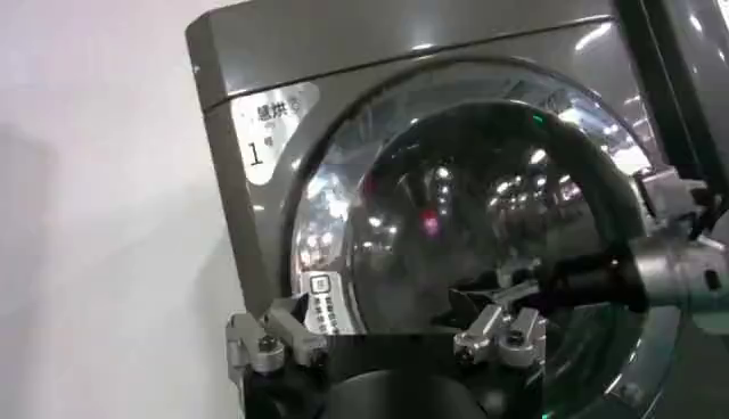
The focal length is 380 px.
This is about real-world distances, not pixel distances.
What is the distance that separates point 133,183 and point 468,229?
1049 millimetres

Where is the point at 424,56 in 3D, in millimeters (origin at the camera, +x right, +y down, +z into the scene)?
(80, -216, 513)

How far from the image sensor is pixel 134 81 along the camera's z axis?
1177 mm

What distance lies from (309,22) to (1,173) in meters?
1.17

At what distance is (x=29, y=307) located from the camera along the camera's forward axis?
1.07 meters

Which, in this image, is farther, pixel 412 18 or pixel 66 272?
pixel 66 272

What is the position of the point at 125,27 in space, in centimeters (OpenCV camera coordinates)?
(-76.7, -59.7, 119.2)

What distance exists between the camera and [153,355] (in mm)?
1083

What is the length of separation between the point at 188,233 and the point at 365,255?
2.727 ft

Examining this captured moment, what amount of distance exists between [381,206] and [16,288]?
1182mm

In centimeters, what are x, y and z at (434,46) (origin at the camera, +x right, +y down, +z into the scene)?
(9.5, -23.3, 51.8)

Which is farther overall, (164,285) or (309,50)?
(164,285)

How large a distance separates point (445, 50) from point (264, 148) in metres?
0.28

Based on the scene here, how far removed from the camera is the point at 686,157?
590 mm

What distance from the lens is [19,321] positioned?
1.06 m

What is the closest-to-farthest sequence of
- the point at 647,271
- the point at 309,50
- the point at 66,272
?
1. the point at 647,271
2. the point at 309,50
3. the point at 66,272

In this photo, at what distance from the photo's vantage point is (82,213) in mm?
1116

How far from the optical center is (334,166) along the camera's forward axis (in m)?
0.49

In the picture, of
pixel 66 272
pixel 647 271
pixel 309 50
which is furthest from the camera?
pixel 66 272

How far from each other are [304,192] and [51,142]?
1101mm

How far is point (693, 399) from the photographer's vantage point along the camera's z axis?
1.805ft

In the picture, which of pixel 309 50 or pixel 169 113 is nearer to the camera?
pixel 309 50

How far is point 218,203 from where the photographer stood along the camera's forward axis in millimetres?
1158
